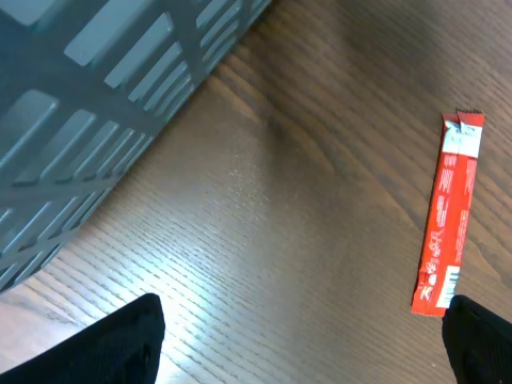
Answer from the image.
Sliding the white barcode strip over to the thin red packet would move it in the image in this vertical direction: up.
the way the thin red packet has to move sideways to be horizontally centred in the shot: left.
